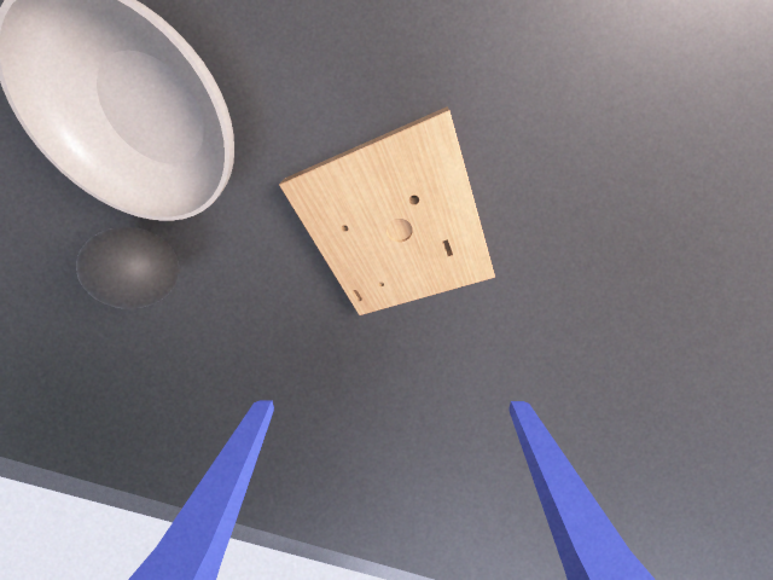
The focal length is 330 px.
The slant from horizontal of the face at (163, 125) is 0°.
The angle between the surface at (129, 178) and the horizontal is 37°.
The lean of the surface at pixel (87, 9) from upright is 49°.
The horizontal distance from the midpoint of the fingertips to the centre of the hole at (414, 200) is 2 cm.
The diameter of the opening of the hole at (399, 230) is 2 cm.
